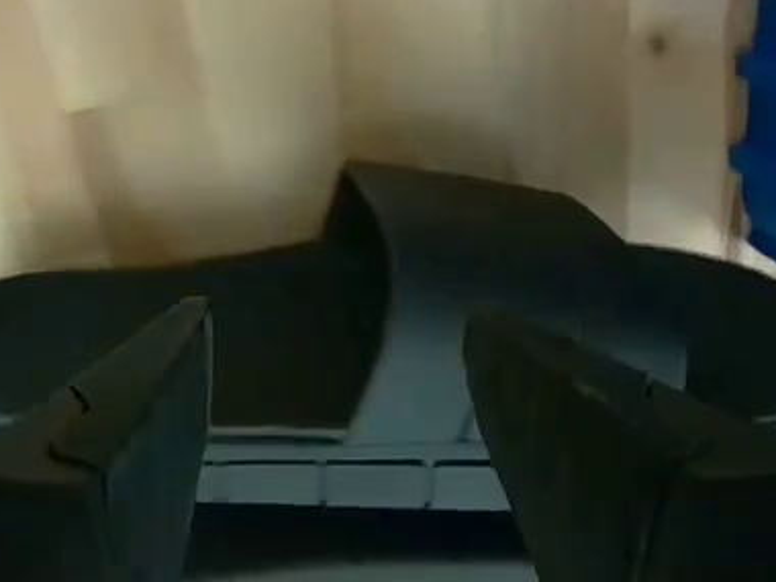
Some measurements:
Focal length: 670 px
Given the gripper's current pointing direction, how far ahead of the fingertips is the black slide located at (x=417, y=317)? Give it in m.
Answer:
0.035 m
